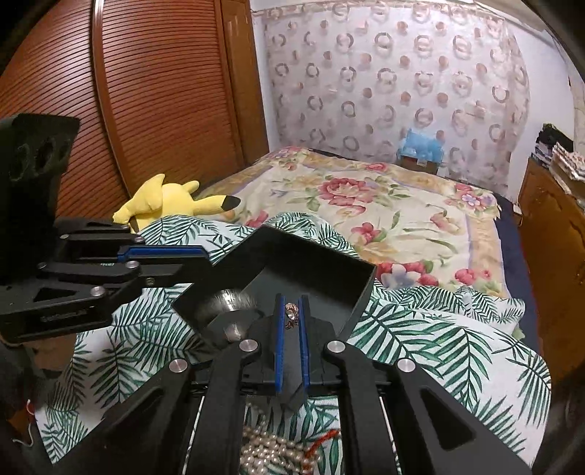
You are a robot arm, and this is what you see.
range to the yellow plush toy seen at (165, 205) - 24.7 in
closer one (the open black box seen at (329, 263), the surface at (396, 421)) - The surface at (396, 421)
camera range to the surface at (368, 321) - 7.8 in
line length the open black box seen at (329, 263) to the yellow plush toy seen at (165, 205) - 24.6 in
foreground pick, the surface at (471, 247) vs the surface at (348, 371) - The surface at (348, 371)
